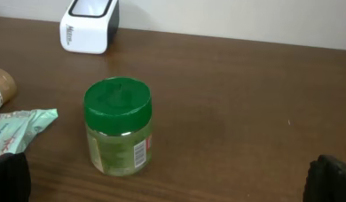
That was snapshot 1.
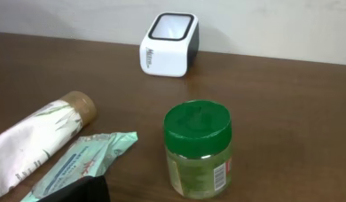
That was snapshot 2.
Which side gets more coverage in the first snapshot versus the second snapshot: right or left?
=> Right.
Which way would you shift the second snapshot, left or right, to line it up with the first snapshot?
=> Left.
